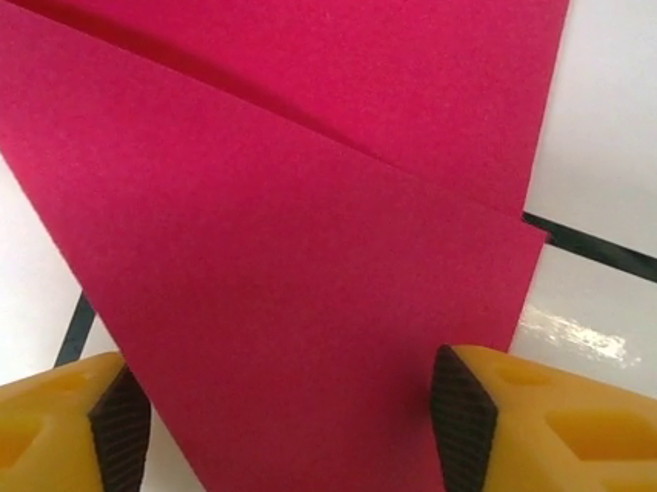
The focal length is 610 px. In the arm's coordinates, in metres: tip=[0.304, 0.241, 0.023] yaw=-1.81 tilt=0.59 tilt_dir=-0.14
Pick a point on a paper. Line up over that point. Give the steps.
Paper: pixel (293, 245)
Going straight down, the gripper lands at: (295, 366)
Gap right in the picture ~ 0.000 m
Gap up in the picture ~ 0.021 m
Picture right, in the arm's axes = (cos(yaw), sin(yaw)) = (cos(-1.81), sin(-1.81)) = (-0.237, -0.972)
Picture up, in the arm's axes = (-sin(yaw), cos(yaw)) = (0.972, -0.237)
Move = gap right * picture right + gap up * picture up = 0.000 * (-0.237, -0.972) + 0.021 * (0.972, -0.237) = (0.020, -0.005) m
Target = tip + move = (0.304, 0.241) + (0.020, -0.005) = (0.324, 0.236) m
Distance to move = sqrt(0.020**2 + (-0.005)**2) = 0.021 m
Lined up already (within 0.02 m)? 0.021 >= 0.02, so no
